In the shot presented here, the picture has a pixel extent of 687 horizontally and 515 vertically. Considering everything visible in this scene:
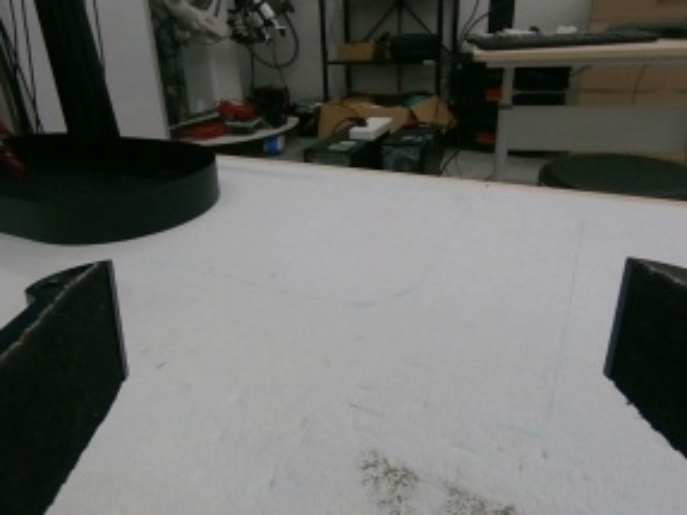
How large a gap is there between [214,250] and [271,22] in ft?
9.349

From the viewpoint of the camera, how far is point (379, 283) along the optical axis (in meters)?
0.274

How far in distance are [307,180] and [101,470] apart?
306 millimetres

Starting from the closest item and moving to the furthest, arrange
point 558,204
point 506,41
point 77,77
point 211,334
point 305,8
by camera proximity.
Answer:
point 211,334, point 558,204, point 77,77, point 506,41, point 305,8

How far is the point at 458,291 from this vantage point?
0.869 ft

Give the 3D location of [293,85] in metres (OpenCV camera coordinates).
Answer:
(-0.312, -1.055, 3.175)

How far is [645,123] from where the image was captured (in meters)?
1.691

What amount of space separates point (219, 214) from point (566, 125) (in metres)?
1.656

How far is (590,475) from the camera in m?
0.162

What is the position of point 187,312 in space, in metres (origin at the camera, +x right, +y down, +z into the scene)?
(-0.077, 0.027, 0.253)

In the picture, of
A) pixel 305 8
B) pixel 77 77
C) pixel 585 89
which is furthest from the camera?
pixel 305 8

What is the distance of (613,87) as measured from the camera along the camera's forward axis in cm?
228.4

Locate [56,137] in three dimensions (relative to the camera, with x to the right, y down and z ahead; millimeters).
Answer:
(-294, -123, 512)

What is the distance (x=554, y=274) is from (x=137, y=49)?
236.6 cm

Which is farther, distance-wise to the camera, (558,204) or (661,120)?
(661,120)

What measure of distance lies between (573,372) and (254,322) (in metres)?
0.136

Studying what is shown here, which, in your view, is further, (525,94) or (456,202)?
(525,94)

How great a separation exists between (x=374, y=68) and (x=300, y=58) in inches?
17.81

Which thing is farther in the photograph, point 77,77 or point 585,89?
point 585,89

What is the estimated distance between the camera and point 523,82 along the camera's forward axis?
254.0cm

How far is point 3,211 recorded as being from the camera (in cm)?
34.2

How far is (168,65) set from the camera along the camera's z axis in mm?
2620

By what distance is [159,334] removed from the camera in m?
0.236
